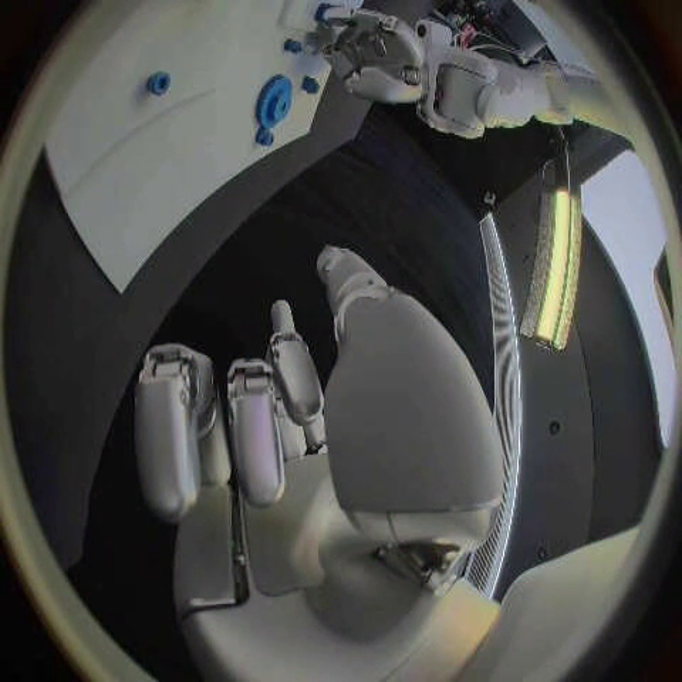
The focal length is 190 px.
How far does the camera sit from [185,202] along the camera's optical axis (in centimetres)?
15.5

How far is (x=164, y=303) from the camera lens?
0.688 feet

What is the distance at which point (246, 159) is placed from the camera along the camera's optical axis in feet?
0.684

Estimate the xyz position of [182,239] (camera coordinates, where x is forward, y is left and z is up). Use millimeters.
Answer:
(192, 203, 108)

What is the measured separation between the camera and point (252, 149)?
20.5cm

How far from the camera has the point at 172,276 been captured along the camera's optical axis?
0.205m

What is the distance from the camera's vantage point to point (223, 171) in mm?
184

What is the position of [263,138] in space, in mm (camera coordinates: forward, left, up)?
(194, 98, 222)

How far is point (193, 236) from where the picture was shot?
212 millimetres

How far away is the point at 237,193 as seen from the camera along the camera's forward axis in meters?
0.256

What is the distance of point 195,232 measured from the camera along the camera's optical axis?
0.691 feet
